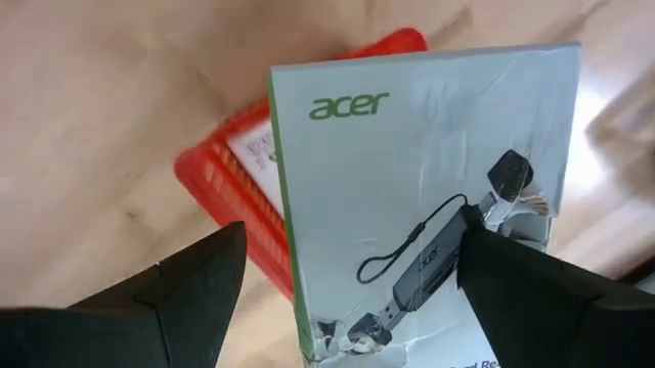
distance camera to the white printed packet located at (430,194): 9.4 centimetres.
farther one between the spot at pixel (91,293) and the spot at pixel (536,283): The spot at pixel (91,293).
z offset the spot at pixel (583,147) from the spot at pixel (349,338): 16.8 centimetres.
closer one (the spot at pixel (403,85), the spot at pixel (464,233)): The spot at pixel (403,85).
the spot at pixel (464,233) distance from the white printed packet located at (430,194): 2.2 centimetres.
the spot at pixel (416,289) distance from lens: 10.3 centimetres.
